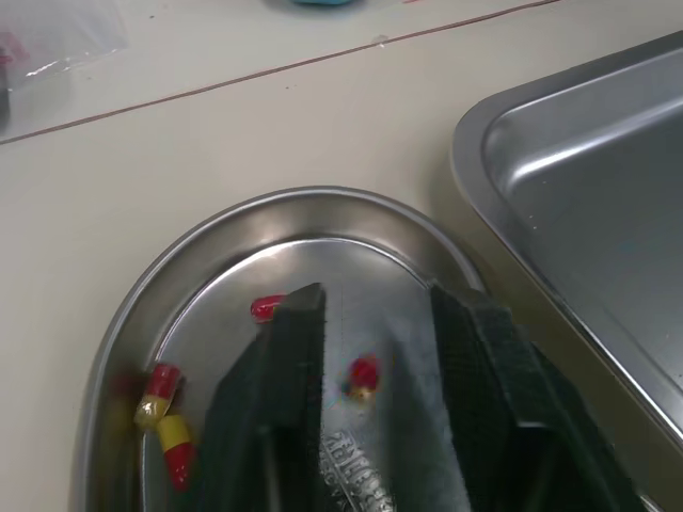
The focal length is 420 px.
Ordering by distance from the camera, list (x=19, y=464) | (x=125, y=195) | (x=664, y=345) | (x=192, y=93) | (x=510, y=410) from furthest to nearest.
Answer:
(x=192, y=93) → (x=125, y=195) → (x=664, y=345) → (x=19, y=464) → (x=510, y=410)

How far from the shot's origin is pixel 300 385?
2.49 inches

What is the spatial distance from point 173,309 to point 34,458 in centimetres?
5.1

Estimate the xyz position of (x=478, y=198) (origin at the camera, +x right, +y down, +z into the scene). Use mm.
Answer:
(44, -20, 138)

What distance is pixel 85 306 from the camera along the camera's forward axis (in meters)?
0.14

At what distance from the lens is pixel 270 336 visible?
7.4 centimetres

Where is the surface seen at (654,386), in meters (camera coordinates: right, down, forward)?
(0.078, 0.031, 0.104)

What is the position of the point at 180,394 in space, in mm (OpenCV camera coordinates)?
(-47, 39, 122)

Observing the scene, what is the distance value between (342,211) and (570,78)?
119 mm

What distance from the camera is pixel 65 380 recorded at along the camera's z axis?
122 millimetres

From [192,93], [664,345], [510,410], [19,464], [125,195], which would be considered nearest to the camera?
[510,410]

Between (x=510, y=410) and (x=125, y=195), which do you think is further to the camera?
(x=125, y=195)

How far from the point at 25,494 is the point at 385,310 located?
0.354ft

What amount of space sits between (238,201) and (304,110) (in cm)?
6.1

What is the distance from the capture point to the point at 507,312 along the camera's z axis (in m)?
0.08

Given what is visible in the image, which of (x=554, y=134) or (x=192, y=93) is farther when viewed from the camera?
(x=192, y=93)

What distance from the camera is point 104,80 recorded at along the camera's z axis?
20.7 cm

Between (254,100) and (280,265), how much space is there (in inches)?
3.81

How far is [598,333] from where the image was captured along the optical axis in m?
0.11

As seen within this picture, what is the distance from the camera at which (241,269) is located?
140 mm

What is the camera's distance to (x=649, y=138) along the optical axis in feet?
0.61

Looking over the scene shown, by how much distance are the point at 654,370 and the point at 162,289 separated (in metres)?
0.14

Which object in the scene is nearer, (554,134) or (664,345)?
(664,345)
